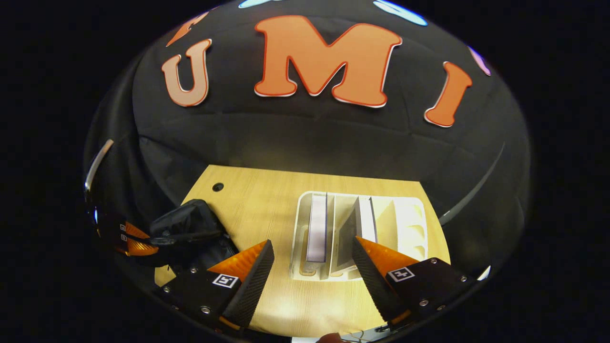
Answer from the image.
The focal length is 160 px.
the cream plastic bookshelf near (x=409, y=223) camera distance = 30.7 centimetres
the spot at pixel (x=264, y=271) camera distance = 10.1 centimetres
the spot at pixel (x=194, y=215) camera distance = 39.5 centimetres
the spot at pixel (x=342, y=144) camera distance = 49.4 centimetres
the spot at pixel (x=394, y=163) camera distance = 54.1 centimetres
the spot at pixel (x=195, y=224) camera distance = 37.5 centimetres
